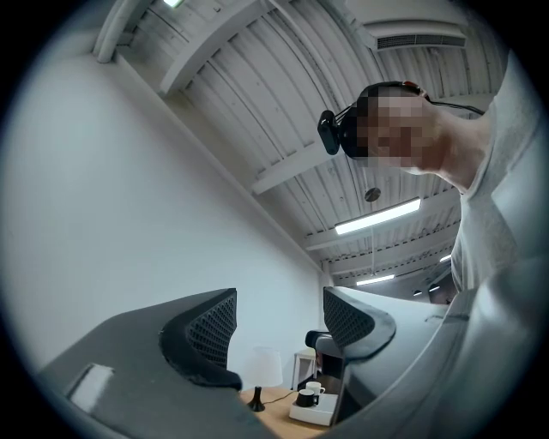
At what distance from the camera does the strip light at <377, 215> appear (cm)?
132.9
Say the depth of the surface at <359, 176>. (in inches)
62.7
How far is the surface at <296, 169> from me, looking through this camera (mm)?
1382
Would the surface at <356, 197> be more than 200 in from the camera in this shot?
No
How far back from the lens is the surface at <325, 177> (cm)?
171.6
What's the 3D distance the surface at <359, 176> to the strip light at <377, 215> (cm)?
62.8
